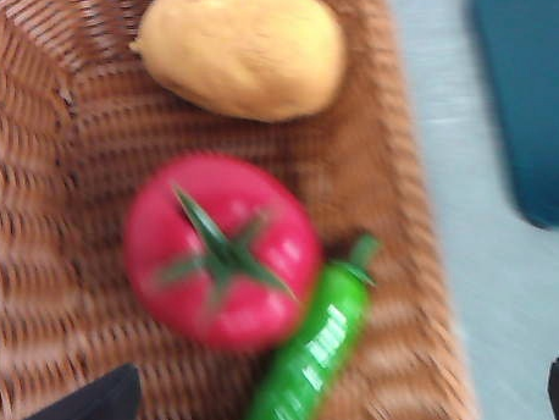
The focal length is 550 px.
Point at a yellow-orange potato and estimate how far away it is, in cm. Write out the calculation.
Location: (243, 43)
Endpoints: (147, 8), (342, 80)
Size in the image = √((342 − 147)² + (80 − 8)²) = 208 px
Physical size ≈ 9.4 cm
Depth = focal length × physical size / size in the image = 550 × 9.4 / 208 = 24.9 cm
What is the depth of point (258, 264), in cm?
21.7
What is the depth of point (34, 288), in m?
0.242
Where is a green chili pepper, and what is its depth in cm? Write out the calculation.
Location: (295, 396)
Endpoints: (265, 378), (319, 407)
Size in the image = √((319 − 265)² + (407 − 378)²) = 61 px
Physical size ≈ 2.7 cm
Depth = focal length × physical size / size in the image = 550 × 2.7 / 61 = 24.3 cm
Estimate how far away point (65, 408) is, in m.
0.100
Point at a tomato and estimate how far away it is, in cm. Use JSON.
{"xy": [222, 252], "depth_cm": 21.5}
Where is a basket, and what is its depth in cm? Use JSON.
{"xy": [33, 183], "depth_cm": 25.1}
